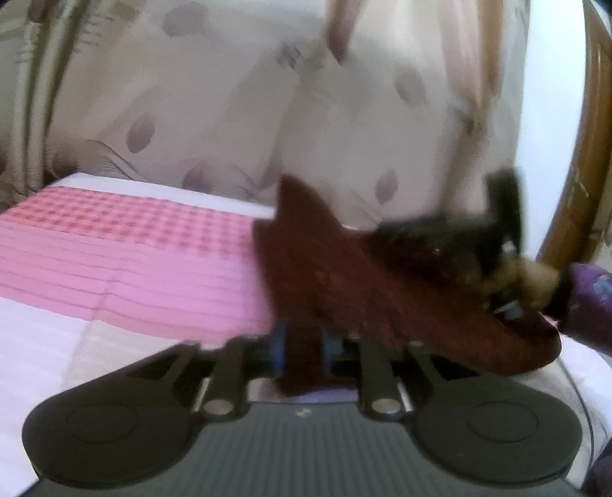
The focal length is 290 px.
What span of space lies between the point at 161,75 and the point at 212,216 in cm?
28.8

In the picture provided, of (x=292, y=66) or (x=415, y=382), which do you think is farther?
(x=292, y=66)

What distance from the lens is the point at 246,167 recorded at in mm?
522

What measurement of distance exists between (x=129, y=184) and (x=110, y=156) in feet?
0.28

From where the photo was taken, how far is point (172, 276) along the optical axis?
0.27 m

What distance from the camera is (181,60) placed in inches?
15.47

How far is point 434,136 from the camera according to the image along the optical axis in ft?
1.91

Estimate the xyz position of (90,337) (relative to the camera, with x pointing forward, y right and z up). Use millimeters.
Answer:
(165, -164, -64)

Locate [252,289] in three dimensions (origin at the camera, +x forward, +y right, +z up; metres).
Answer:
(0.296, -0.057, -0.038)

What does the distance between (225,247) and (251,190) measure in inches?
8.66

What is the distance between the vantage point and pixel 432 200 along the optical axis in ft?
2.18

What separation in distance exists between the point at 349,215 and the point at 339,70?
0.32 meters

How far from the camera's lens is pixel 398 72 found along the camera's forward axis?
0.50 metres

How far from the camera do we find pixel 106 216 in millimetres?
325

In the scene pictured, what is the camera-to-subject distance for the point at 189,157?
491 millimetres

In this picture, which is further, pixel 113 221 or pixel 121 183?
pixel 121 183

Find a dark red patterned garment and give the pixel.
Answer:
(383, 291)
